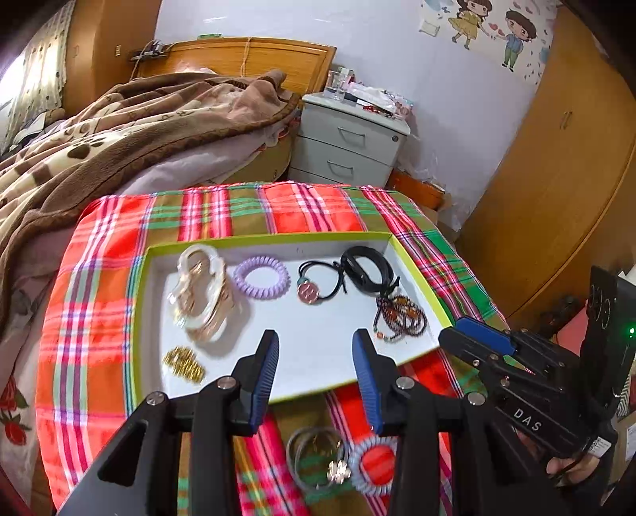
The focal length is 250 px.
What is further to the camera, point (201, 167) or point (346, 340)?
point (201, 167)

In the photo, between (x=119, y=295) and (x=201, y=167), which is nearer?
(x=119, y=295)

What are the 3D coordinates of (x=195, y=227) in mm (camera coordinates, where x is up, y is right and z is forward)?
(55, -141, 263)

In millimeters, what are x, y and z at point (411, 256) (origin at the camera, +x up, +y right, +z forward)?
(24, 138, 329)

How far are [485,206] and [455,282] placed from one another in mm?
1118

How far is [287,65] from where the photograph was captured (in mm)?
893

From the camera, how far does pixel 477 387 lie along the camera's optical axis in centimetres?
21.0

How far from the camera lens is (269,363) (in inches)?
3.90

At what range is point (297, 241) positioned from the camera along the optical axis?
0.255 metres

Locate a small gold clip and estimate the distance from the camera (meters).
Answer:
[183,364], 0.162 meters

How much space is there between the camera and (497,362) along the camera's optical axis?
11.8cm

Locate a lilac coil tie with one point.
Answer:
[260,276]

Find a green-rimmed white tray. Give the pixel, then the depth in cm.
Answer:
[318, 329], 21.7 cm

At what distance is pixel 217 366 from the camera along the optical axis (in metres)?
0.172

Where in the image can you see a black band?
(364, 270)

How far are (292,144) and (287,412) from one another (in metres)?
0.921

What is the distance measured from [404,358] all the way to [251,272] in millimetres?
175

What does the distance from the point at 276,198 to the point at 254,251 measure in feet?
0.389

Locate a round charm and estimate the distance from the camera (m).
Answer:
[308,292], 0.231 m

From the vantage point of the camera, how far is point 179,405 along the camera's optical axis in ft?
0.222

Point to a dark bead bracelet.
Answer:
[399, 317]

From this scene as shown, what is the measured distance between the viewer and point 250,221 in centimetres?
28.0

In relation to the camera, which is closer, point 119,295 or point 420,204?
point 119,295
